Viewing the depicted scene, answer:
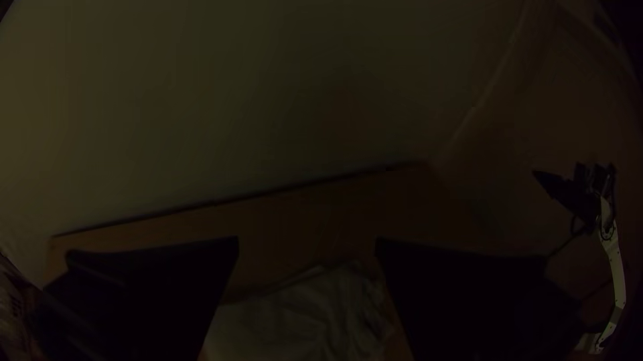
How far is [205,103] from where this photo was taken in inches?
12.48

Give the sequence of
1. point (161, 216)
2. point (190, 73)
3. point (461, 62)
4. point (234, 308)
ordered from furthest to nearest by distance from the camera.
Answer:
point (461, 62)
point (161, 216)
point (234, 308)
point (190, 73)

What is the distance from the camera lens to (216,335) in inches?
11.57

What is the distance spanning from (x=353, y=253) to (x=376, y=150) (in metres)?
0.321

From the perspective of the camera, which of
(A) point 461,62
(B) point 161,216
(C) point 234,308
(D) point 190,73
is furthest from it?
(A) point 461,62

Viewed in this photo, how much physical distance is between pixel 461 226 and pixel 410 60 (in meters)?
0.539

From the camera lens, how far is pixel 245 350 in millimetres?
289

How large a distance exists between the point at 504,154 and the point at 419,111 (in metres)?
0.510

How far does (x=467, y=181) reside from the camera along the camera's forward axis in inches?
35.47

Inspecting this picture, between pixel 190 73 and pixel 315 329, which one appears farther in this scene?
pixel 315 329

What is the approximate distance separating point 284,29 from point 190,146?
246mm

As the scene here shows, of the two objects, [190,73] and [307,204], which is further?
[307,204]

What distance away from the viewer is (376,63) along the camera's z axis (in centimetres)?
40.2

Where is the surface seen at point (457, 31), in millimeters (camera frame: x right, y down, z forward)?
(388, -393, 405)

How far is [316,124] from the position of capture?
46.9 centimetres

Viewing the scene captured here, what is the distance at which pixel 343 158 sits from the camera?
0.605 m

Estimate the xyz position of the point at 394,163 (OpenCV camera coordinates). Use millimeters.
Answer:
(304, -69, 769)

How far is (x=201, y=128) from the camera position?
347 millimetres

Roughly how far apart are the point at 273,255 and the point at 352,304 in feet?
0.590

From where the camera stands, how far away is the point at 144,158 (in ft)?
1.066

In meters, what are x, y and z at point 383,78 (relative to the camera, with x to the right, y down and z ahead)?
(0.165, -0.226, 0.444)

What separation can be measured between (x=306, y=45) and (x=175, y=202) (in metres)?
0.398

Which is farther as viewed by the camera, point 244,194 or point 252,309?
point 244,194
